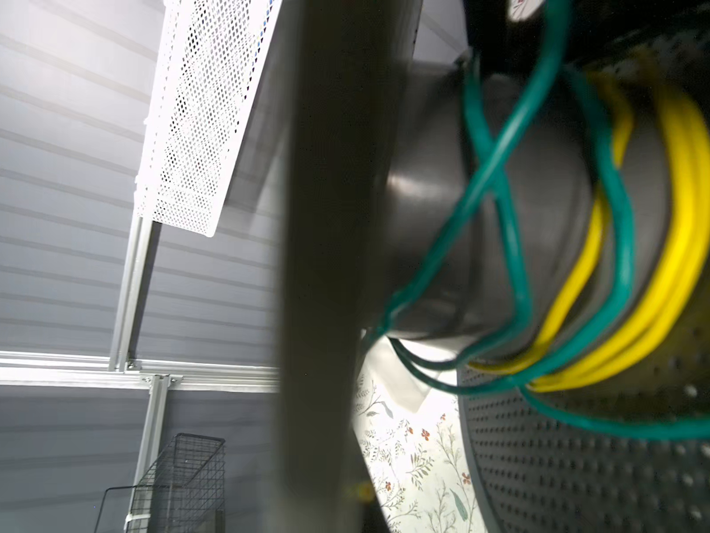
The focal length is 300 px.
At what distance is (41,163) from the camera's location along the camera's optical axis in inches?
15.90

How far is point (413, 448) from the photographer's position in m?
0.495

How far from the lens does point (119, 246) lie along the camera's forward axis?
1.662ft

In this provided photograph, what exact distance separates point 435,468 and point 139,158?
2.104 ft

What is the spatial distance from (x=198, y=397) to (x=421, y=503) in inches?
20.92

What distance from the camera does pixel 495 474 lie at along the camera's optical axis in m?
0.080

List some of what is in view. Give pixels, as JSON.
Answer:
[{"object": "yellow cable", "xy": [679, 239]}, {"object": "loose green cable", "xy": [501, 152]}, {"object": "grey spool", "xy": [430, 208]}]

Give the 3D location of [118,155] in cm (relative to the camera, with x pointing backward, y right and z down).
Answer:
(-43.8, -37.4, -16.3)

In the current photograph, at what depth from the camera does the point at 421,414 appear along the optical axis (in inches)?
17.31

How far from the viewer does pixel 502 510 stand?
84 millimetres

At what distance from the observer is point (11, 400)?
1.659ft

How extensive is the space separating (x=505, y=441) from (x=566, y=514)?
0.031 metres

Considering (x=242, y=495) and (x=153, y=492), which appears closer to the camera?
(x=153, y=492)

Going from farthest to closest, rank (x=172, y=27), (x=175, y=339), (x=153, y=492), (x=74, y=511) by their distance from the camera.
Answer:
1. (x=175, y=339)
2. (x=74, y=511)
3. (x=172, y=27)
4. (x=153, y=492)

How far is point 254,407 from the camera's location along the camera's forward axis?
0.742 meters

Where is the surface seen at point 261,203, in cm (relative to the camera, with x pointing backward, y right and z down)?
(-57.3, -18.7, -11.5)

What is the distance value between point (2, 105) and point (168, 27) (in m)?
0.254

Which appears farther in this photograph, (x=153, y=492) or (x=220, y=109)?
(x=220, y=109)
